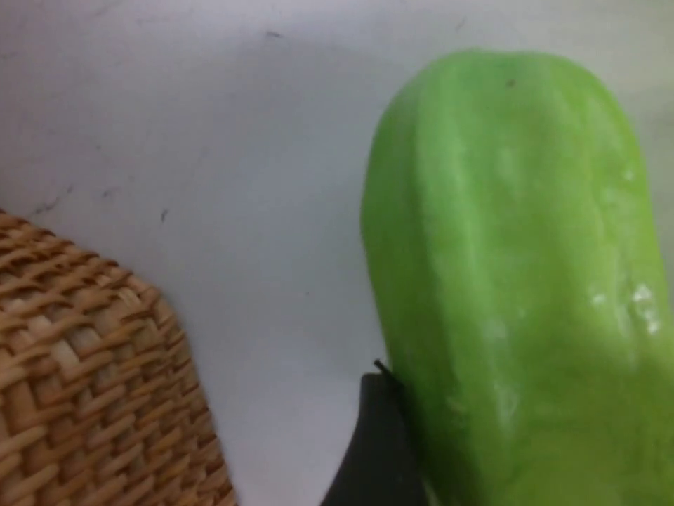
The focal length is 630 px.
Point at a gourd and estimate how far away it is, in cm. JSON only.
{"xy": [517, 275], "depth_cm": 9.9}
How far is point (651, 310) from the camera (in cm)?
9.9
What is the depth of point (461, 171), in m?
0.10
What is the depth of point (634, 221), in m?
0.10
